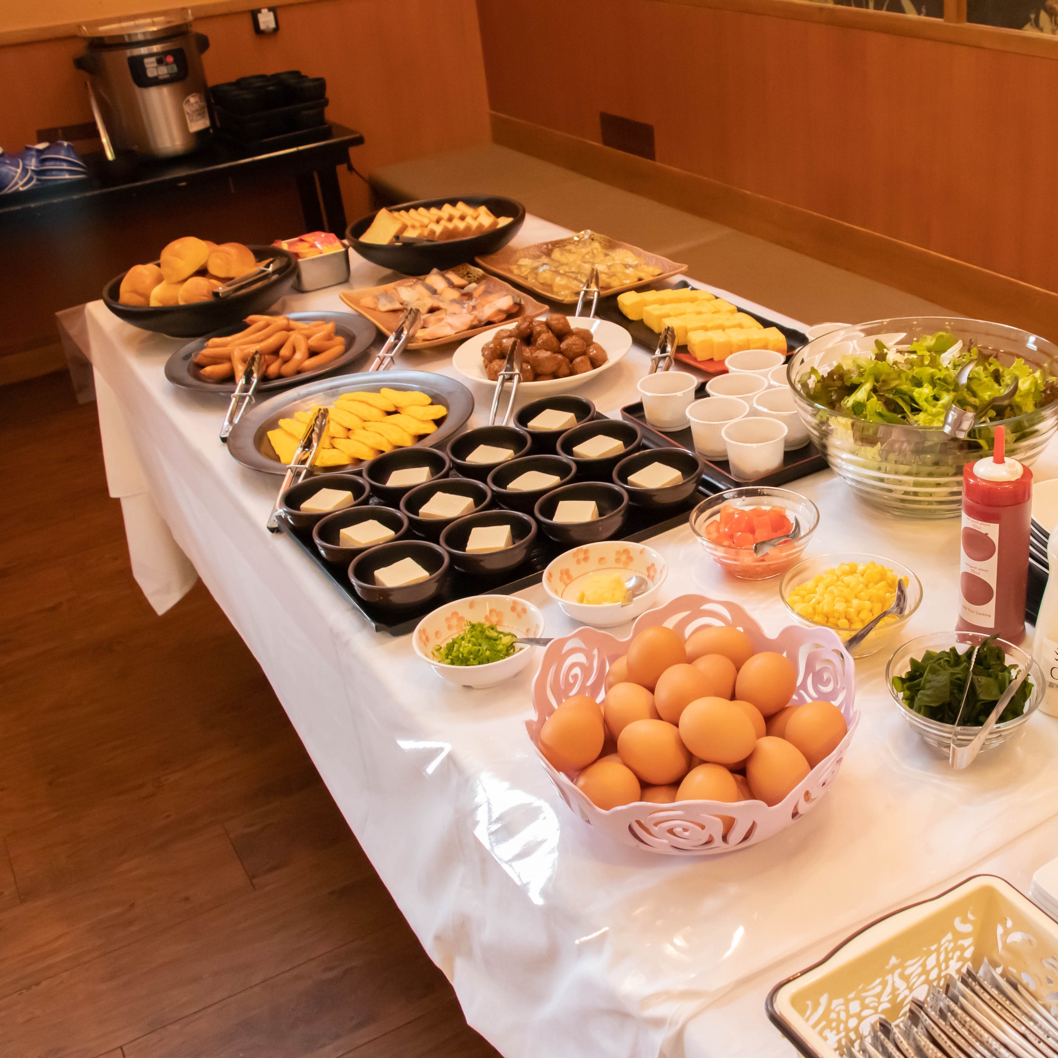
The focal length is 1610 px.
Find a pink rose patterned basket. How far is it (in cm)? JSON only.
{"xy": [694, 817], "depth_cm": 122.8}
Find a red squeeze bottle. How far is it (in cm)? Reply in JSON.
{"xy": [996, 545], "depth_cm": 134.6}
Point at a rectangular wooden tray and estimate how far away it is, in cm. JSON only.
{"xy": [545, 249], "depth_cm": 234.0}
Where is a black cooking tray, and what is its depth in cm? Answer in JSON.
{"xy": [720, 467], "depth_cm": 170.1}
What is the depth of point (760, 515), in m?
1.55
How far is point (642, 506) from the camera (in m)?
1.63
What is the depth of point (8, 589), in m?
2.85
